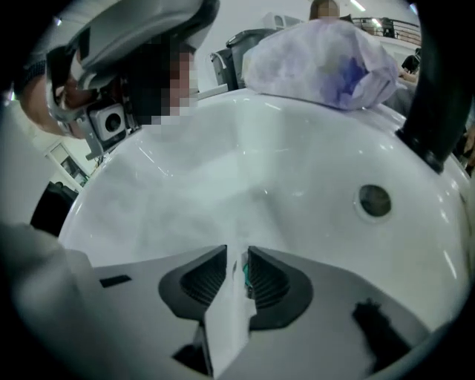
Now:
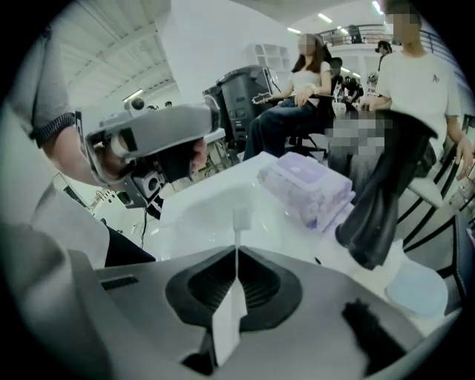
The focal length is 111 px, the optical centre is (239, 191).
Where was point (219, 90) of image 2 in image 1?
[229, 54]
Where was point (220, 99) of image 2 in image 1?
[230, 62]
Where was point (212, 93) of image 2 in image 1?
[221, 55]
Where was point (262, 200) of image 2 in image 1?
[251, 115]
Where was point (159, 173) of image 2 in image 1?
moved
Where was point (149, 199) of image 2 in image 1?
moved
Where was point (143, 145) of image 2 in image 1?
moved
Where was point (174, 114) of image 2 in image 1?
moved
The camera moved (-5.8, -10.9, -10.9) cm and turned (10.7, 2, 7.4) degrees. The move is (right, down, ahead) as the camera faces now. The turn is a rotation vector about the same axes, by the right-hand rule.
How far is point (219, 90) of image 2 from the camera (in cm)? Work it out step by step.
Match in image 1: (229, 54)
Lens distortion: too large to triangulate
Depth by eye: about 126.1 cm
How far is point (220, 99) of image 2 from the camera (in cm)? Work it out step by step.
Match in image 1: (230, 62)
Lens distortion: too large to triangulate
Depth by eye: about 136.2 cm
